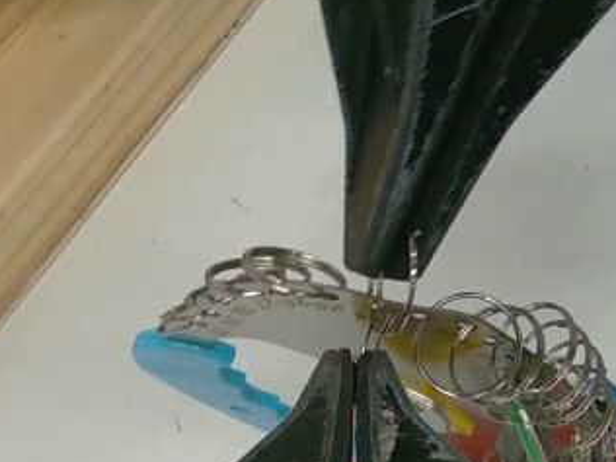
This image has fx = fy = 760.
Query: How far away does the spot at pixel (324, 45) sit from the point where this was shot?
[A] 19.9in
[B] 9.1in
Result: [A]
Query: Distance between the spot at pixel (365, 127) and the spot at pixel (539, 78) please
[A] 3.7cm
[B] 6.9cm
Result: [A]
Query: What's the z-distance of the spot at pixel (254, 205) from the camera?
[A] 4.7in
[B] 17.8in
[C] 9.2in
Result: [B]
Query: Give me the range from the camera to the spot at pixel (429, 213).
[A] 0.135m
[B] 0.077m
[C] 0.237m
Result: [A]
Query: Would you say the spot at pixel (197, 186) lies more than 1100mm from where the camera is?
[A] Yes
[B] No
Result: [B]
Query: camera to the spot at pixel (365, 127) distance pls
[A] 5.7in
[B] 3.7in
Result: [A]
